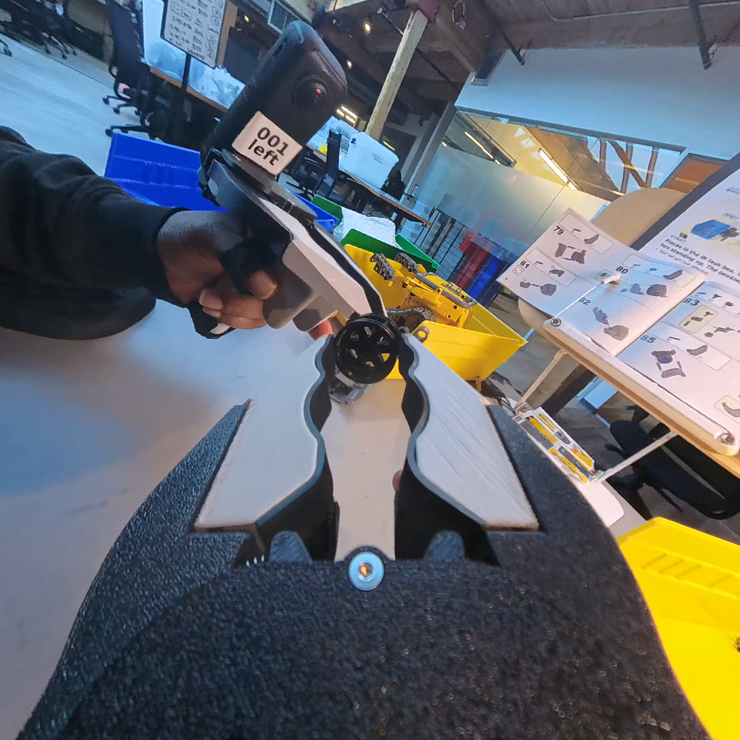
Prompt: Could you estimate how far the spot at pixel (x=576, y=439) is from the camera in inches? Digits only.
Response: 99.6

Prompt: the depth at the spot at pixel (x=172, y=254) in inches? Digits only.
Response: 8.4

Prompt: Tell me the distance from the viewpoint to the spot at pixel (x=9, y=468). Measure in inches. Digits only.
Response: 6.4

Prompt: please estimate depth for the spot at pixel (x=495, y=506)
Measure in inches. Digits only.
Response: 2.6

Prompt: Distance of the spot at pixel (x=210, y=126) from the lens in inches? Digits only.
Response: 91.5

Prompt: the depth at the spot at pixel (x=532, y=500) in inches? Digits only.
Response: 2.6

